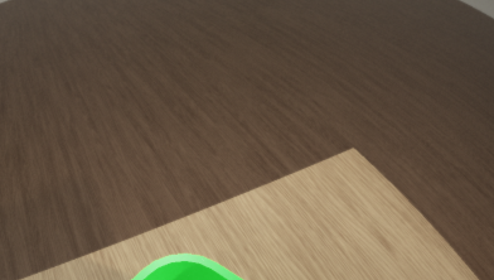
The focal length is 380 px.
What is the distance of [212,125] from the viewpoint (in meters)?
1.624

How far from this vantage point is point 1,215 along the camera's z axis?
3.797 ft

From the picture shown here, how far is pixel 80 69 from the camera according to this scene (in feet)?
6.599

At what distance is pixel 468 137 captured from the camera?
1733 mm

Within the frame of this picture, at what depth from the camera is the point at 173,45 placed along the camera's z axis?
7.362ft

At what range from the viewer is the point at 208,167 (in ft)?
4.660

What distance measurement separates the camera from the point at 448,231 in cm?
125.7
